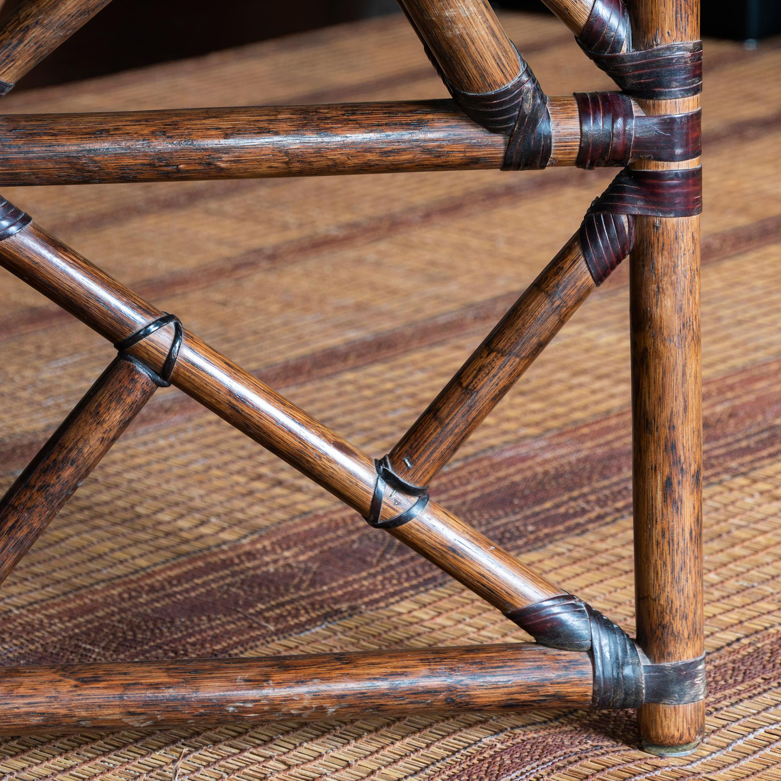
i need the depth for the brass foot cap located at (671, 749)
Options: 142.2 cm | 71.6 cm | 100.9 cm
100.9 cm
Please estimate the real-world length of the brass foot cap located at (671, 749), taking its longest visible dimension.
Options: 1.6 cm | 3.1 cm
3.1 cm
